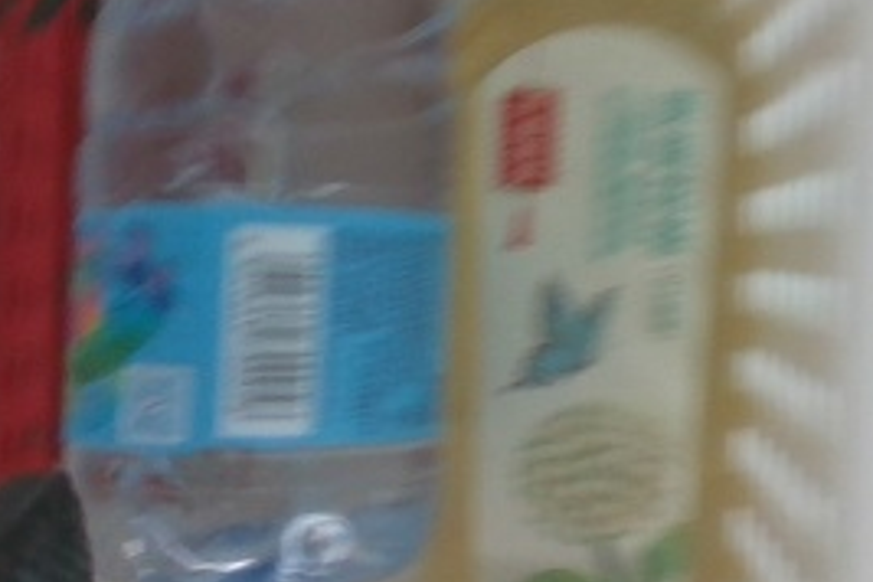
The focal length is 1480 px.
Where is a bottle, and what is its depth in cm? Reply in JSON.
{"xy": [263, 158], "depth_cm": 24.0}
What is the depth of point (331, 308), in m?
0.240
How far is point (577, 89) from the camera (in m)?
0.263
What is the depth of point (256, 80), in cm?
24.2
